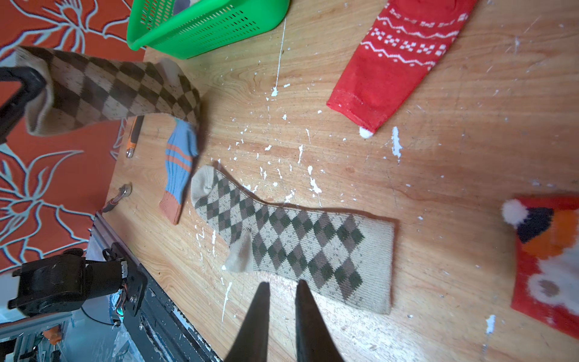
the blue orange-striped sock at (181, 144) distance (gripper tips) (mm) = 347
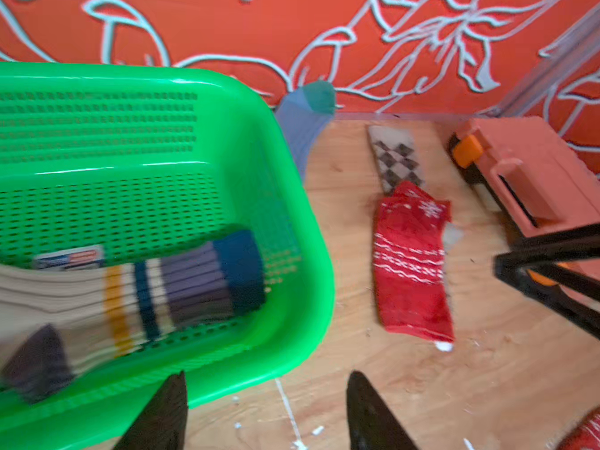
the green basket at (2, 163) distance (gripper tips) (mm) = 320
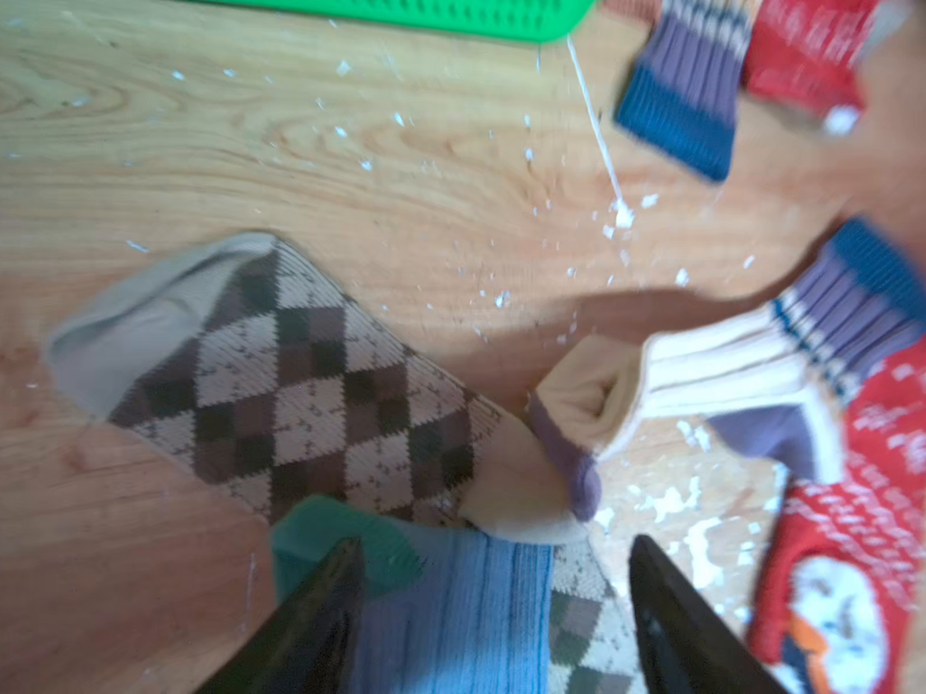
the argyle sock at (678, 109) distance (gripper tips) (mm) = 239
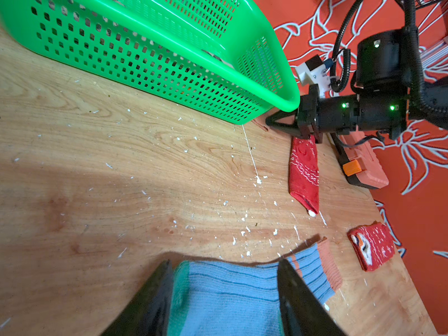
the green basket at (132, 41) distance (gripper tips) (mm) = 184
